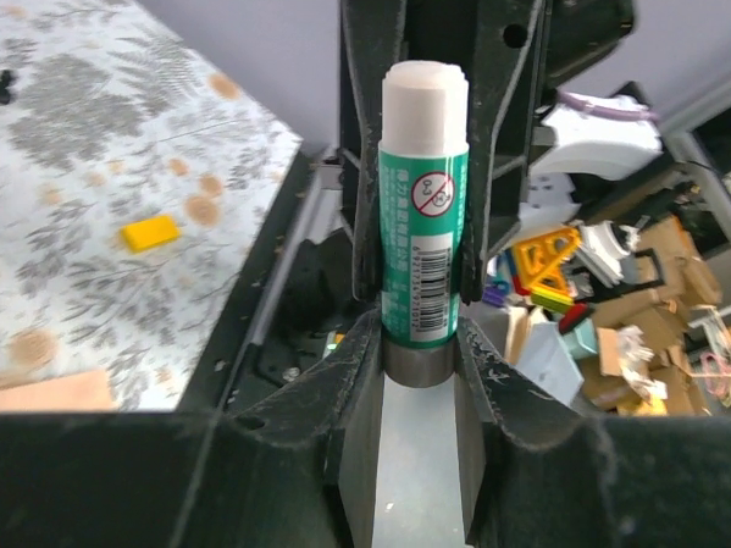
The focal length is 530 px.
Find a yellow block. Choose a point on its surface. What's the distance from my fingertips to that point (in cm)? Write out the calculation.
Where the fingertips would meet: pixel (418, 326), depth ≈ 14.9 cm
Yellow block: pixel (148, 233), depth ≈ 49.0 cm
Ahead = object depth - fingertip depth = 49.0 - 14.9 = 34.1 cm
Right of the fingertips ≈ -25.9 cm
Down from the fingertips ≈ -4.4 cm
Straight-line distance = √(ahead² + right² + down²) = √(34.1² + (-25.9)² + (-4.4)²) = 43.0 cm
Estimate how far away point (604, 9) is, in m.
0.237
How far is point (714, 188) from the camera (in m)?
0.902
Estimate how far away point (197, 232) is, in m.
0.548
